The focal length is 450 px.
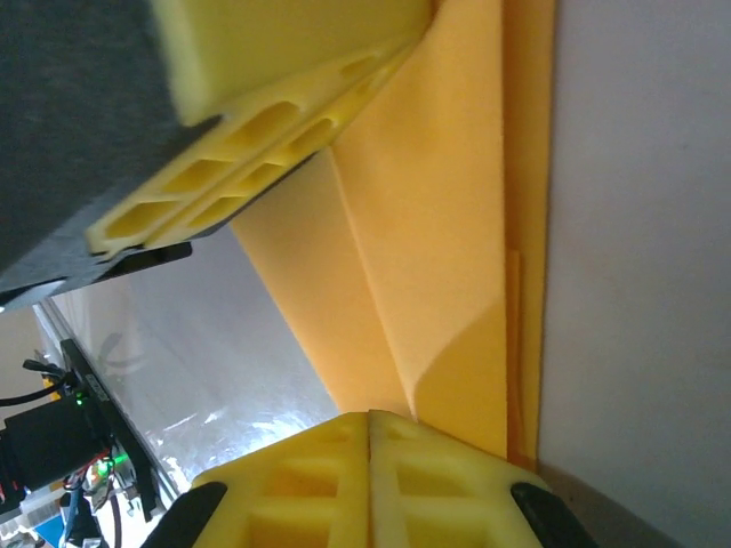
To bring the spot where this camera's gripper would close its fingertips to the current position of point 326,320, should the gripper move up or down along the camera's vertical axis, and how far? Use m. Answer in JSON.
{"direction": "up", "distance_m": 0.023}

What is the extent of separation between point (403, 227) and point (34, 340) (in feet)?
2.38

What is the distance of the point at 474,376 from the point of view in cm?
7.2

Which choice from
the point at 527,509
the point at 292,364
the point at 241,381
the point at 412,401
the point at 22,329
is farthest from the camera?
the point at 22,329

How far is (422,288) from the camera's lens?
0.07m

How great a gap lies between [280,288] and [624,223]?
0.257ft

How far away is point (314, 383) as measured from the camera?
0.12 meters

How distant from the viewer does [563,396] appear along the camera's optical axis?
70 mm

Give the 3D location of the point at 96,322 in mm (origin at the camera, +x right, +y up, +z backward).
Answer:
(-194, -35, -325)

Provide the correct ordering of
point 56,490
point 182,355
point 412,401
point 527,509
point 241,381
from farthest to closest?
point 56,490, point 182,355, point 241,381, point 412,401, point 527,509

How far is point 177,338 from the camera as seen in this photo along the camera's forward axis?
200 millimetres

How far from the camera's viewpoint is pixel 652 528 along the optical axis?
65 mm

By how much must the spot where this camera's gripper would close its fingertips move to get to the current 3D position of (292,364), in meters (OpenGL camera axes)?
(-0.022, 0.007, -0.036)

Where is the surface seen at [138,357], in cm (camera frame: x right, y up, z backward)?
(-13.1, -4.9, -26.1)

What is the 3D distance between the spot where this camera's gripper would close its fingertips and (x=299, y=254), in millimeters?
42

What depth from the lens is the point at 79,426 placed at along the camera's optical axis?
14.14 inches

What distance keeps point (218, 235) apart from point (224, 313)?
0.03 m

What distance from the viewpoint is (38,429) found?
1.128 ft

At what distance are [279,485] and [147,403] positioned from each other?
0.24 m

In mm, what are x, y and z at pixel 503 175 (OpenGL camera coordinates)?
(19, 14, -61)

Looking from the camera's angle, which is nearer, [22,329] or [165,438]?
[165,438]

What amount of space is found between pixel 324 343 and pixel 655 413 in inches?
2.54

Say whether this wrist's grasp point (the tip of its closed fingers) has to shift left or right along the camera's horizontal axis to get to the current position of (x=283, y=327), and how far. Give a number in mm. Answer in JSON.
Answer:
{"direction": "left", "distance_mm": 24}

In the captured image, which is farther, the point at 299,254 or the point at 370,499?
the point at 299,254

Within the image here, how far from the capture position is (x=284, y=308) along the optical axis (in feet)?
0.38

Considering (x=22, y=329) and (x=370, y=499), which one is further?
(x=22, y=329)

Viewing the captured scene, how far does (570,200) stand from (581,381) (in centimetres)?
2.7
